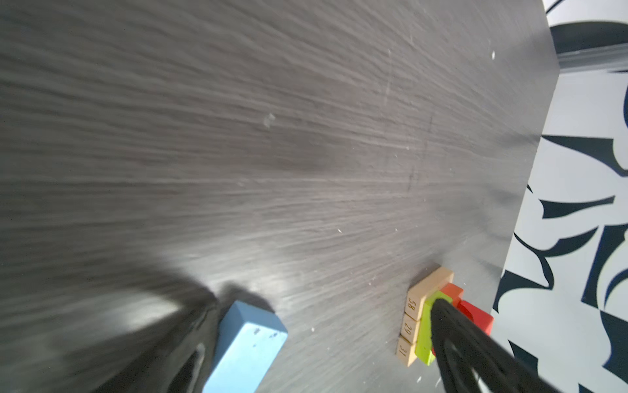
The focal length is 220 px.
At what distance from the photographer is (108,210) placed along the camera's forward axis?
0.069 metres

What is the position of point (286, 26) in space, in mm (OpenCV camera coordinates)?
(-15, -63, 91)

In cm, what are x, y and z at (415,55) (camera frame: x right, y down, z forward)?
(6.3, -8.3, 14.9)

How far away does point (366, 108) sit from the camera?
0.130 meters

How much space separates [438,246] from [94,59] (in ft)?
0.926

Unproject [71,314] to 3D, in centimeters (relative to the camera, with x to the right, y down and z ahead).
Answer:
(-7.9, 3.7, 6.9)

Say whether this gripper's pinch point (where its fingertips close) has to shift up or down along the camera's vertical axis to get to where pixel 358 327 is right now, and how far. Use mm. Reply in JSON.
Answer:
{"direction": "down", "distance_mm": 53}

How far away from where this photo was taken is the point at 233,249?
97 millimetres

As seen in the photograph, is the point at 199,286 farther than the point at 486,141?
No

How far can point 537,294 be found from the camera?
533 millimetres

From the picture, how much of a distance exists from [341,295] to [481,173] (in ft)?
0.814

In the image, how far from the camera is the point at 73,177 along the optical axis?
0.063 metres

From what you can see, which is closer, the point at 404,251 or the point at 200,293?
the point at 200,293

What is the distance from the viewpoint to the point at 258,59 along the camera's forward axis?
8.7 centimetres

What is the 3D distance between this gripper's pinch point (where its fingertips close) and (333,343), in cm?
8.4

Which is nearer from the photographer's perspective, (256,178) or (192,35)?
(192,35)

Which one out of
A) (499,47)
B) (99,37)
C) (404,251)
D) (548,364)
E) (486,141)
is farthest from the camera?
(548,364)

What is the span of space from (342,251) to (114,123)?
0.123m

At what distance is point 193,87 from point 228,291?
8.0 cm

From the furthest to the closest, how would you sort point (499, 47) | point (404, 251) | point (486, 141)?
point (486, 141) > point (499, 47) > point (404, 251)

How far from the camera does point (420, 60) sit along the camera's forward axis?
0.505 feet

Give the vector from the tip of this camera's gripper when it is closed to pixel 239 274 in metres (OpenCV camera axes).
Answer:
(-0.037, -0.013, 0.007)

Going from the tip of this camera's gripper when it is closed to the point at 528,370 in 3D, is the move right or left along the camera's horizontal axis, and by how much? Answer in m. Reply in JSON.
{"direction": "right", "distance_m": 0.056}

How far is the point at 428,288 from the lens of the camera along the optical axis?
224 mm

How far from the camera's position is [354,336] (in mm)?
173

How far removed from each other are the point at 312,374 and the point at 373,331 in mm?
66

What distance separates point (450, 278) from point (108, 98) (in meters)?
0.303
